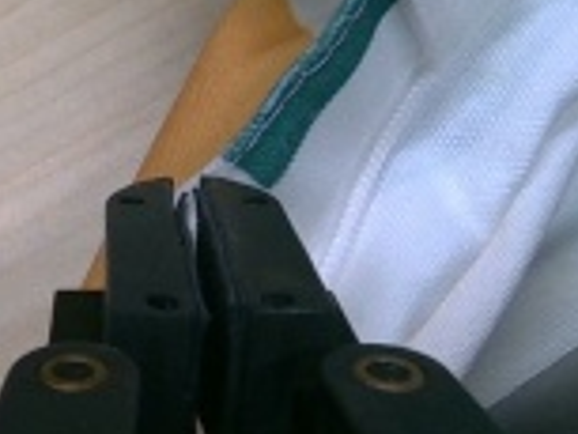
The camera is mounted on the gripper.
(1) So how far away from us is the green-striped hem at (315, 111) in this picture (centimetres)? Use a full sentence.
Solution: Seen from the camera, the green-striped hem at (315, 111) lies at a depth of 12.0cm.
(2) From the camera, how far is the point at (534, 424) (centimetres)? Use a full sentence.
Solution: The point at (534, 424) has a depth from the camera of 14.1cm.
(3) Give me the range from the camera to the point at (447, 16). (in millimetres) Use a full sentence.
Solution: The point at (447, 16) lies at roughly 115mm from the camera.
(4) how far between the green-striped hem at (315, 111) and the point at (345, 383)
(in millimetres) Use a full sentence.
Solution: The real-world distance between the green-striped hem at (315, 111) and the point at (345, 383) is approximately 53mm.
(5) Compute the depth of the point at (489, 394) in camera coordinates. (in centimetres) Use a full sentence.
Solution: The point at (489, 394) sits 15.8cm from the camera.
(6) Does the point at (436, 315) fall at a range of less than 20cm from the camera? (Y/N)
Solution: Y
